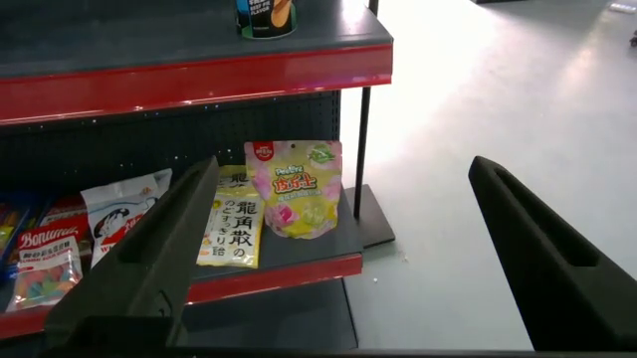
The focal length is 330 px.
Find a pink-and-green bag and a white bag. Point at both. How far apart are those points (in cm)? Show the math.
Pink-and-green bag: pixel (297, 189), depth ≈ 60.0 cm
White bag: pixel (236, 229), depth ≈ 65.5 cm
Gap across the image ≈ 14.9 cm
Depth gap = 65.5 − 60.0 = 5.5 cm
Total distance = √(gap across the image² + depth gap²) = √(14.9² + 5.5²) = 15.9 cm
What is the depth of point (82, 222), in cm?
64.9
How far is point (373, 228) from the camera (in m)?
1.288
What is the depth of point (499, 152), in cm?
166.1
